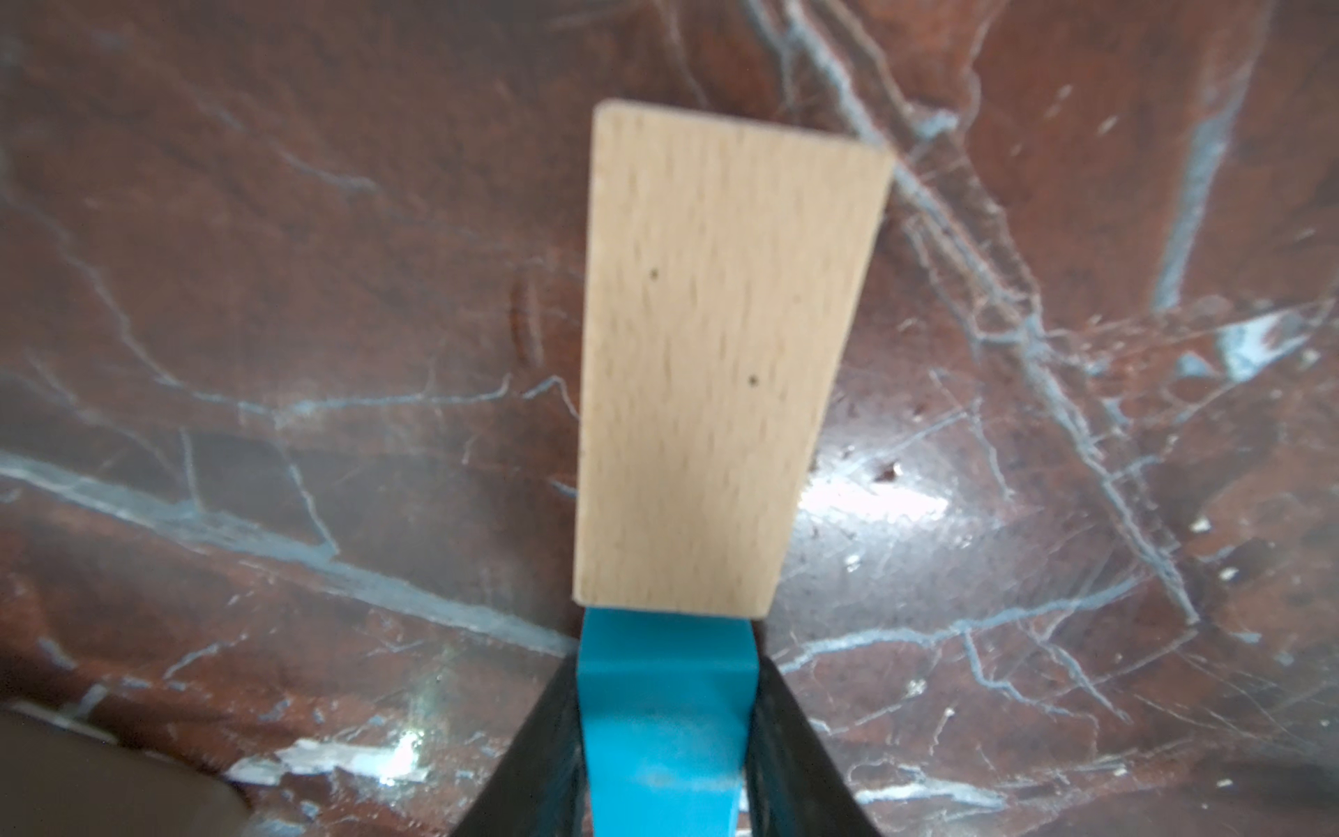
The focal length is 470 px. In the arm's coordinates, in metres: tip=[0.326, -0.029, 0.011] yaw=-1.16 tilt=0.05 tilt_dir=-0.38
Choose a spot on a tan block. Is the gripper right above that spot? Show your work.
Tan block: at (717, 363)
Going straight down, the gripper lands at: (667, 682)
Offset right in the picture ≈ 0.005 m
Offset up in the picture ≈ 0.069 m
Picture right, in the arm's axes = (cos(yaw), sin(yaw)) = (cos(-1.16), sin(-1.16)) = (0.399, -0.917)
Picture up, in the arm's axes = (-sin(yaw), cos(yaw)) = (0.917, 0.399)
Move = offset right * picture right + offset up * picture up = 0.005 * (0.399, -0.917) + 0.069 * (0.917, 0.399) = (0.065, 0.023) m
Goal = tip + move = (0.326, -0.029) + (0.065, 0.023) = (0.391, -0.006) m
Distance to move = sqrt(0.065^2 + 0.023^2) = 0.069 m
Lined up (within 0.02 m)? 0.069 >= 0.02, so no
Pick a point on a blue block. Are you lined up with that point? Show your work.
Blue block: at (664, 644)
Going straight down, the gripper lands at: (667, 682)
Offset right in the picture ≈ -0.001 m
Offset up in the picture ≈ 0.021 m
Picture right, in the arm's axes = (cos(yaw), sin(yaw)) = (cos(-1.16), sin(-1.16)) = (0.399, -0.917)
Picture up, in the arm's axes = (-sin(yaw), cos(yaw)) = (0.917, 0.399)
Move = offset right * picture right + offset up * picture up = -0.001 * (0.399, -0.917) + 0.021 * (0.917, 0.399) = (0.019, 0.009) m
Goal = tip + move = (0.326, -0.029) + (0.019, 0.009) = (0.345, -0.020) m
Distance to move = sqrt(0.019^2 + 0.009^2) = 0.021 m
Lined up (within 0.02 m)? 0.021 >= 0.02, so no
